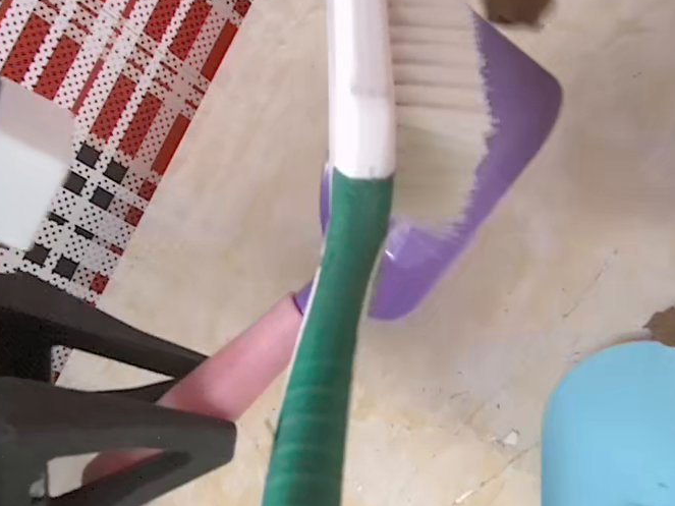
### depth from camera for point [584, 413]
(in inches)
11.0 in

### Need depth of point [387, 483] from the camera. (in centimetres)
34.6 cm

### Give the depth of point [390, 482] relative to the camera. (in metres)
0.345 m

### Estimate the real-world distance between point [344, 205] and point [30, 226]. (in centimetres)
9.2 cm

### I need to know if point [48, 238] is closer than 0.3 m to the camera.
nope

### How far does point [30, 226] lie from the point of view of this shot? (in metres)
0.163 m

